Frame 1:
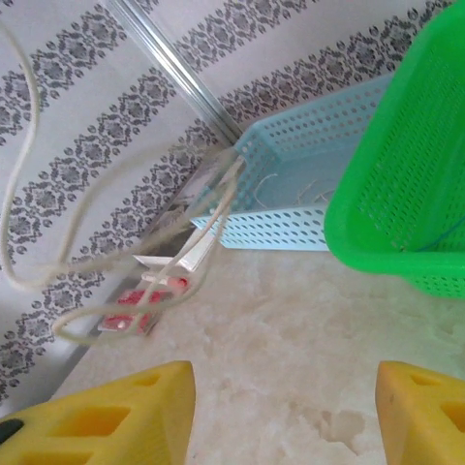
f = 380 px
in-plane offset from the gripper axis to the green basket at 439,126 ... Right 165 mm and up 3 mm.
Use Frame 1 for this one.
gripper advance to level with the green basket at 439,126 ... 342 mm.
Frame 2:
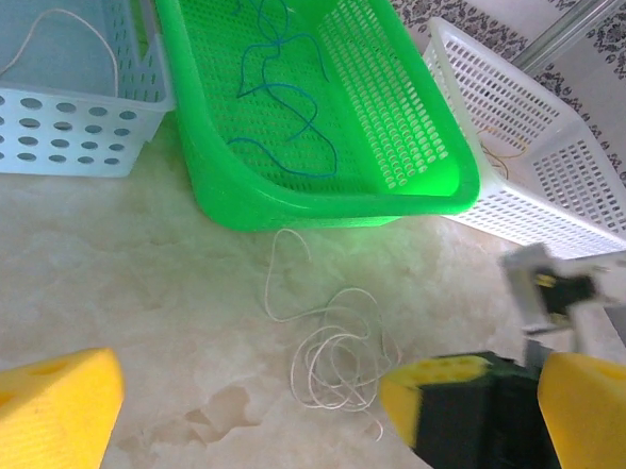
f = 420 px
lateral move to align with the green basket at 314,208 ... Left 9 mm.
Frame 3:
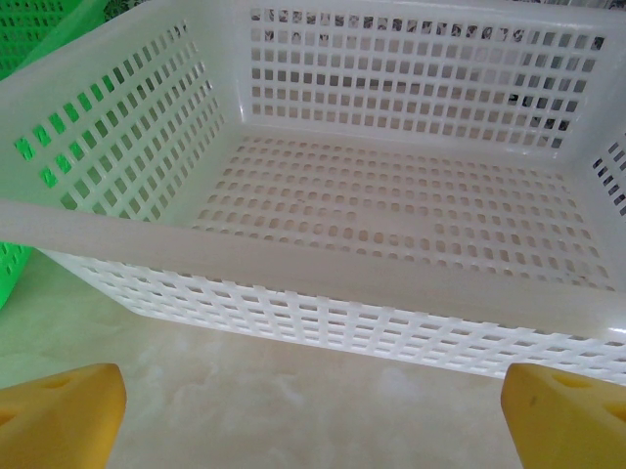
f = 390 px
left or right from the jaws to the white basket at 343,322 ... Right.
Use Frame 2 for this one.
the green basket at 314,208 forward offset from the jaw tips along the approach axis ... 149 mm.
